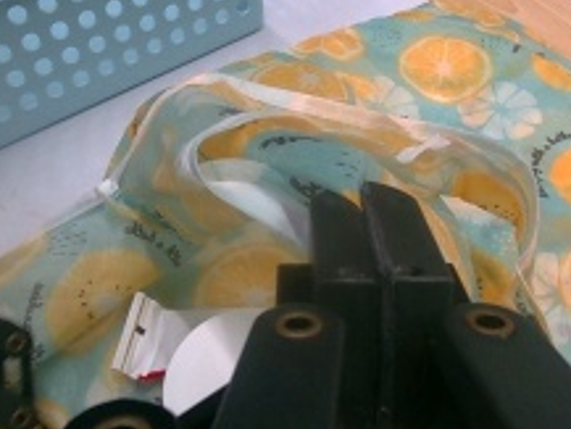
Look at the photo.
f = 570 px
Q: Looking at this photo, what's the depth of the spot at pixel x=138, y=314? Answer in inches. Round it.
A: That's 9in.
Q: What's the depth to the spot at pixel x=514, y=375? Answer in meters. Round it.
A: About 0.06m.
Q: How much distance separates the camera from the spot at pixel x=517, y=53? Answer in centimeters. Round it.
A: I'd say 31cm.
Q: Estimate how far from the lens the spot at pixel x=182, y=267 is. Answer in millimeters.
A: It's about 226mm away.
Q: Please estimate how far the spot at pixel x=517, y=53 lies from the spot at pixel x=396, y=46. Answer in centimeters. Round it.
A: I'd say 7cm.
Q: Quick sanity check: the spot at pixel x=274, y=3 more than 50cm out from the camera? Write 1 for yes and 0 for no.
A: 0
